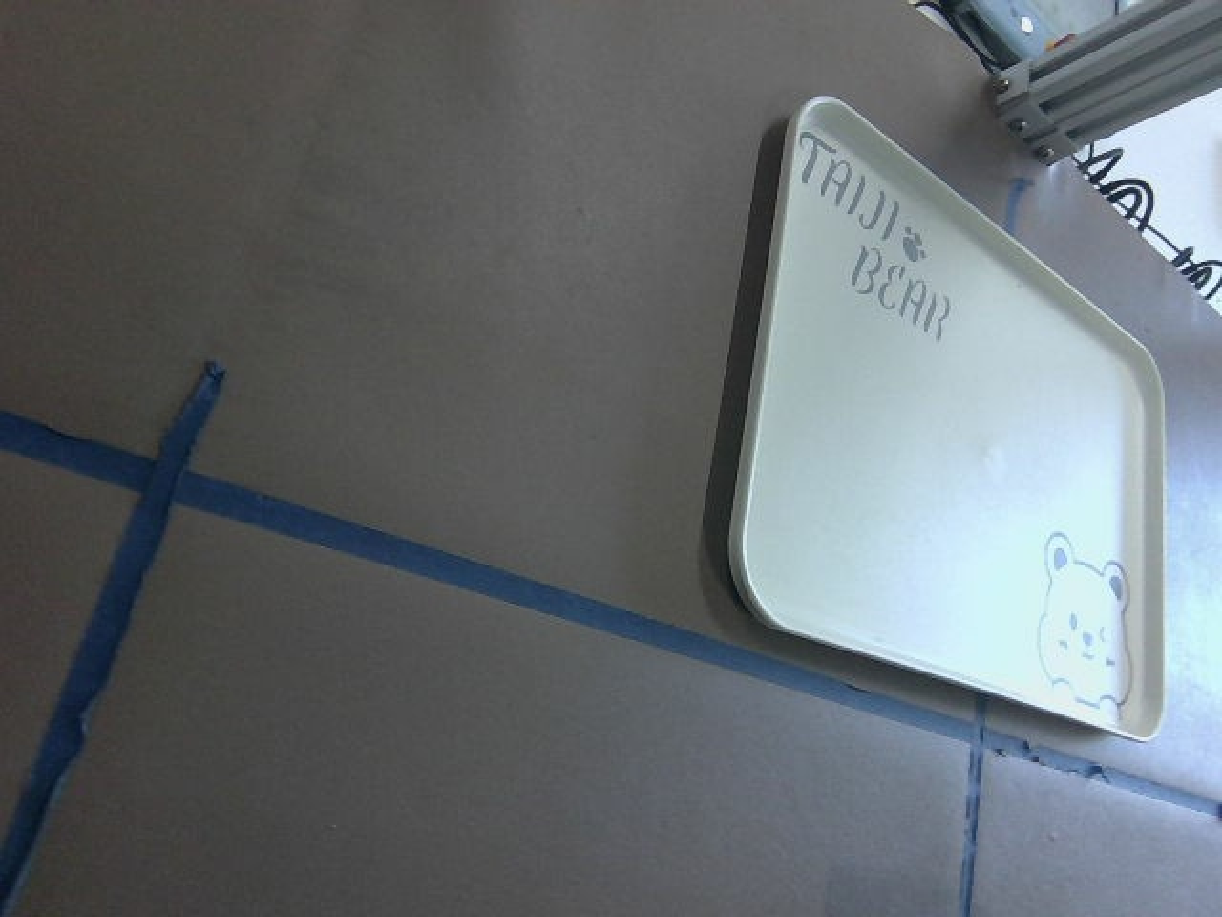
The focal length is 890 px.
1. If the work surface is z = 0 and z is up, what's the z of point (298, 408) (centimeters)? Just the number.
0.0
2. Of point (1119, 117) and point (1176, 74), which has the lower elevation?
point (1119, 117)
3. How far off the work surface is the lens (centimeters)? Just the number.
27.2
